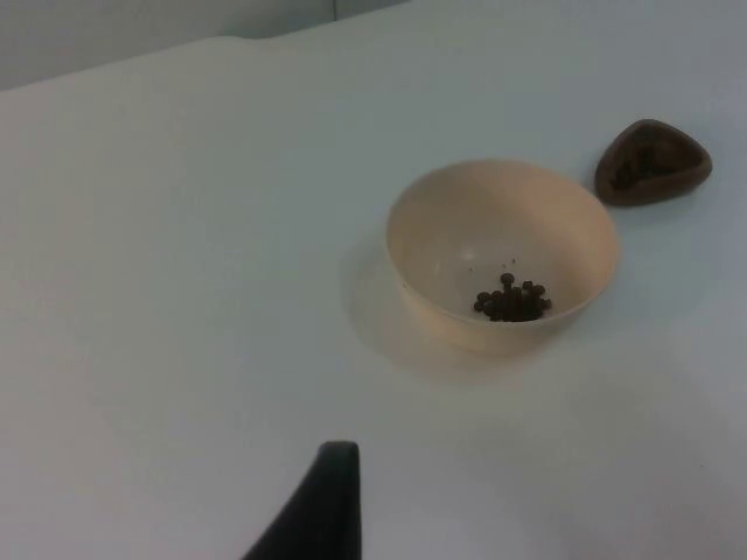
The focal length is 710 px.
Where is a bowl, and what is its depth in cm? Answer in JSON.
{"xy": [473, 222], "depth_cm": 51.8}
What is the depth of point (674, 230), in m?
0.549
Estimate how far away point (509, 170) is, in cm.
49.6
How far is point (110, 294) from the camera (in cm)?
51.3
